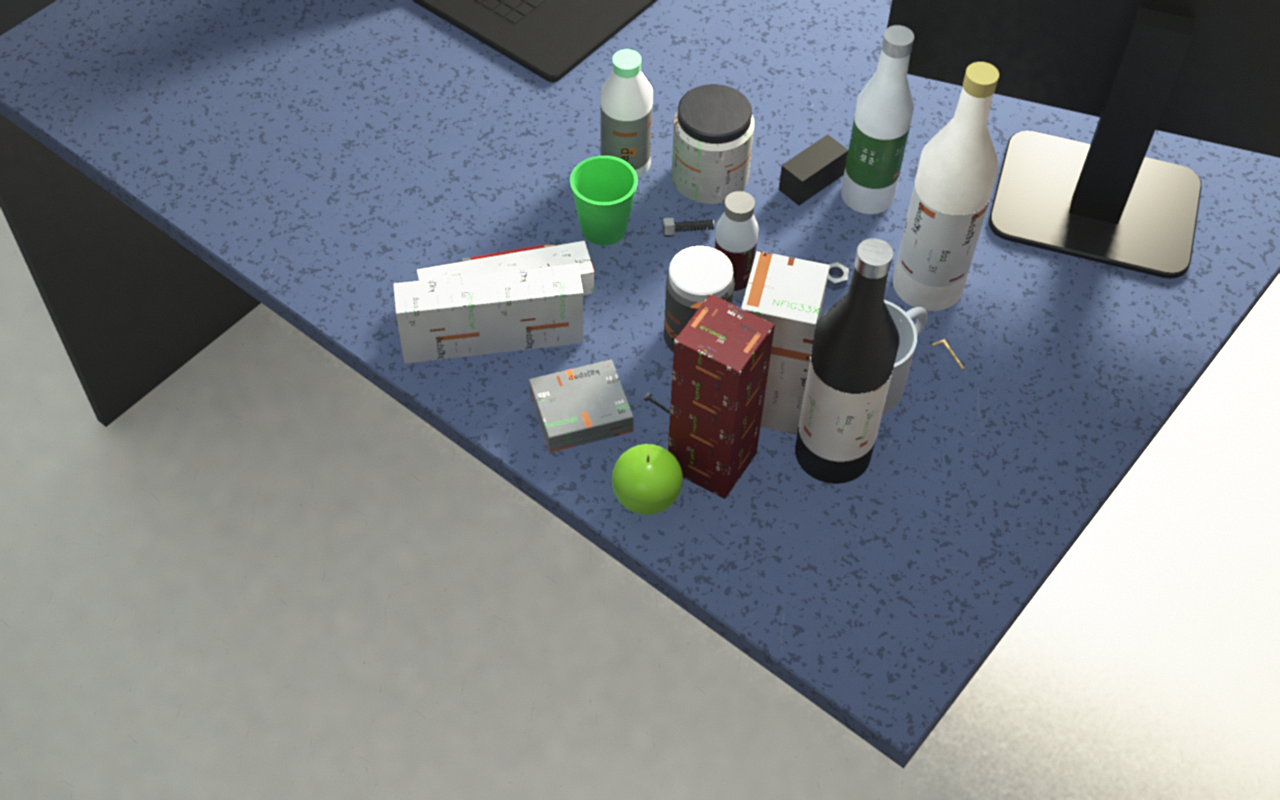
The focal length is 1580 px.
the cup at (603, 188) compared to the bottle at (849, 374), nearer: The bottle.
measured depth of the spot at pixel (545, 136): 181 centimeters.
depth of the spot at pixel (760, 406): 149 centimeters.
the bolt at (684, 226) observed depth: 172 centimeters.
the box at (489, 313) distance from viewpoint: 158 centimeters.
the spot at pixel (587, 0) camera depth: 193 centimeters.
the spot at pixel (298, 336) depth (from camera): 257 centimeters.
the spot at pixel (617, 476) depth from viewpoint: 149 centimeters.
